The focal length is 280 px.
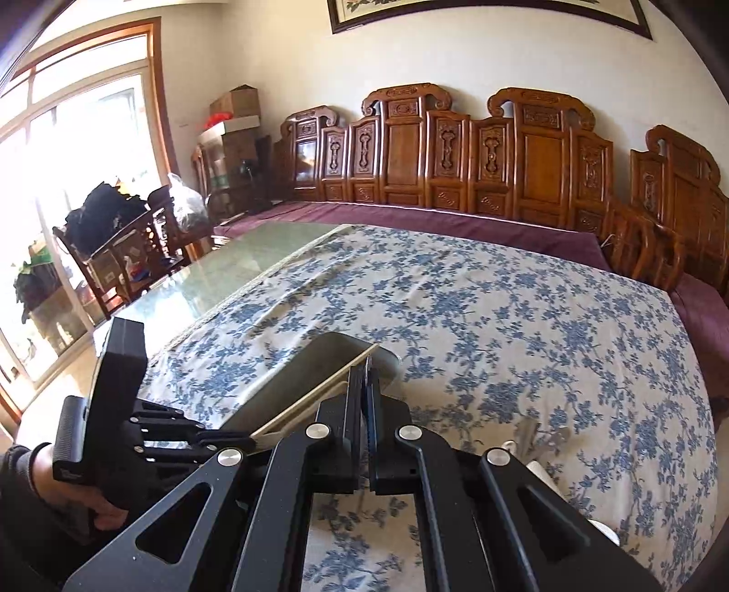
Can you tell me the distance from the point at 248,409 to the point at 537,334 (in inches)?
16.19

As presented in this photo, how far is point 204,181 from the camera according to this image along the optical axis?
64.13 inches

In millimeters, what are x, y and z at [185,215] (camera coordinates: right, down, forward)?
(-1212, -631, 1568)

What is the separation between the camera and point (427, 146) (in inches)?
47.30

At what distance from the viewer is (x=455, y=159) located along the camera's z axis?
114.9 centimetres

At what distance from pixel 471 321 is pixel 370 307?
170mm

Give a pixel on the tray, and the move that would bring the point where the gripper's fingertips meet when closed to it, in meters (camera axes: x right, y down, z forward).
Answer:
(296, 383), offset (-0.083, 0.058, 0.204)

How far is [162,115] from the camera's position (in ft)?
4.405

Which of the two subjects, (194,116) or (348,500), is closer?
(348,500)

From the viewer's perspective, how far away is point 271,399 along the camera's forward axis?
0.987 feet

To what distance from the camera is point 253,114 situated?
1.662 meters

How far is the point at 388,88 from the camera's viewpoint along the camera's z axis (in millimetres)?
1152

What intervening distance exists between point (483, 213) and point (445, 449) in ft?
4.320

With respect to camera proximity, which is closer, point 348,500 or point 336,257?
point 348,500

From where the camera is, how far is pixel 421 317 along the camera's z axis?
1.424 feet

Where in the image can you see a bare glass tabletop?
[214,278]

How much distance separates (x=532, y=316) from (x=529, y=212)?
896 millimetres

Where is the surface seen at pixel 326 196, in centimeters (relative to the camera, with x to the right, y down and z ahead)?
(-22.8, -69.6, 165.0)

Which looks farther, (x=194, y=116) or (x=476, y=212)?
(x=194, y=116)
